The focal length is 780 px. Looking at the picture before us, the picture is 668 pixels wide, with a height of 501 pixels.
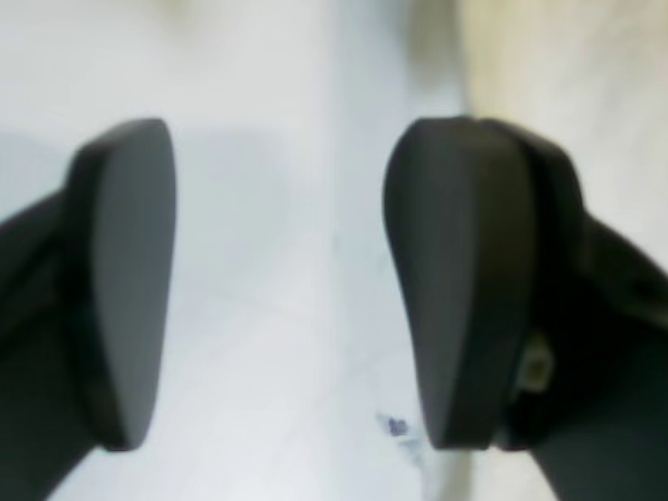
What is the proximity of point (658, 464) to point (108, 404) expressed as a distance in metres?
0.060

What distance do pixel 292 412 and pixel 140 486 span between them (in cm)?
3.6

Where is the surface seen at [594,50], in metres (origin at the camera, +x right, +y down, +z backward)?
(0.046, -0.035, -0.135)

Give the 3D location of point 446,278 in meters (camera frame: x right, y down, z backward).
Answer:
(0.013, 0.003, -0.090)

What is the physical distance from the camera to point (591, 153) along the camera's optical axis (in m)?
0.140

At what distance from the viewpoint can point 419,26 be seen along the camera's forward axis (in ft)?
0.440

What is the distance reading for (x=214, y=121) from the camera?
0.139 metres

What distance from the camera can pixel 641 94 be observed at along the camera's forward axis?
0.138m

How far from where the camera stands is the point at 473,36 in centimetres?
13.5

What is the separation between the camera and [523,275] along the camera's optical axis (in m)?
0.081

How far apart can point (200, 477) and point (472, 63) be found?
0.097 meters

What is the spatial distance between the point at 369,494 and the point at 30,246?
9.8cm

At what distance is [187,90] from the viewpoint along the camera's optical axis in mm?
137

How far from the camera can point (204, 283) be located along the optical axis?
14.7 centimetres

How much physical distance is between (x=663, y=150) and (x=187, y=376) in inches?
3.89

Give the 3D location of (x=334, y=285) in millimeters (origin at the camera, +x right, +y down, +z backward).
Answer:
(0, 6, -147)

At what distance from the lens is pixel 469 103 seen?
0.451ft
